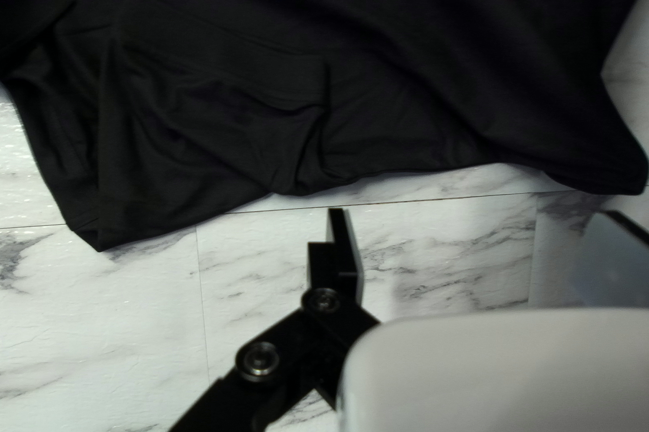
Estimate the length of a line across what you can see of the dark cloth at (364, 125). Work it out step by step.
True size: about 44.0 cm
Endpoints: (23, 125), (624, 125)
Size in the image = 624 - 23 = 601 px
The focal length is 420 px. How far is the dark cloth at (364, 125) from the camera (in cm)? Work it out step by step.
Depth = focal length * true size / size in the image = 420 * 44.0 / 601 = 30.7 cm
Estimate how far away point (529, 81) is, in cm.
32.1
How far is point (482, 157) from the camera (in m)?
0.360
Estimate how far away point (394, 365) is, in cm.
7.1
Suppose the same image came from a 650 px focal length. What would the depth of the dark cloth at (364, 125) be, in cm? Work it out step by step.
Depth = focal length * true size / size in the image = 650 * 44.0 / 601 = 47.6 cm
